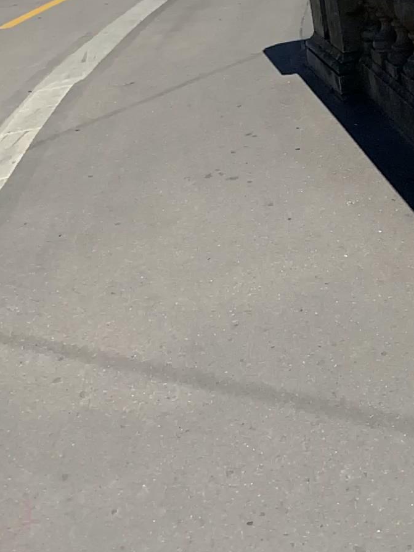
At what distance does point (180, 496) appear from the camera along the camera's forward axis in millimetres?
2213

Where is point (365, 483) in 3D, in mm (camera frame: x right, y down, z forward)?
(331, 430, 2117)

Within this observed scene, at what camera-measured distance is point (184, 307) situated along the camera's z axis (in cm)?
302

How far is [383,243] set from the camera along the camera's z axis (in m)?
3.15

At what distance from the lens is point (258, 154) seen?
13.6 feet

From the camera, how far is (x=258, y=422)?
7.86 ft

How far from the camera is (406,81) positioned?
13.1ft

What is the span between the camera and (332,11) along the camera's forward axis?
472cm

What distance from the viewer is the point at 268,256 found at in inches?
127

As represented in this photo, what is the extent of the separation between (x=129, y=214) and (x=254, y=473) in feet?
5.78

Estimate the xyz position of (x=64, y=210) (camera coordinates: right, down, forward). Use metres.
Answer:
(-0.57, -0.27, 3.98)

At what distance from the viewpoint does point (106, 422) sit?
2.53m

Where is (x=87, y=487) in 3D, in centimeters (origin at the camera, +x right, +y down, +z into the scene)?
(-27, 48, 231)
